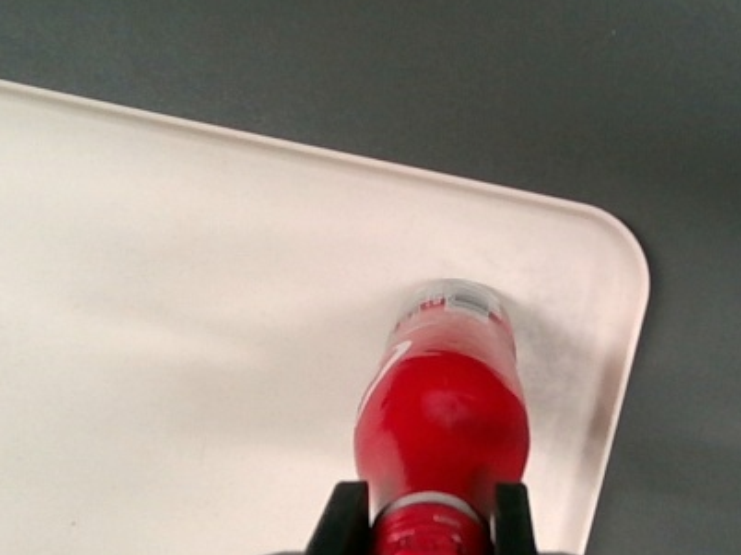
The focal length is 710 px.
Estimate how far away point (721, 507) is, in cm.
31.3
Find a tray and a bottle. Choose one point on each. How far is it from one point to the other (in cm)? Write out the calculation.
Tray: pixel (131, 310), depth ≈ 32.5 cm
Bottle: pixel (443, 434), depth ≈ 17.1 cm
Gap across the image ≈ 15.0 cm
Depth gap = 32.5 − 17.1 = 15.4 cm
Total distance = √(gap across the image² + depth gap²) = √(15.0² + 15.4²) = 21.5 cm
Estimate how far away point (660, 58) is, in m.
0.296
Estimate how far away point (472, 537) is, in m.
0.132
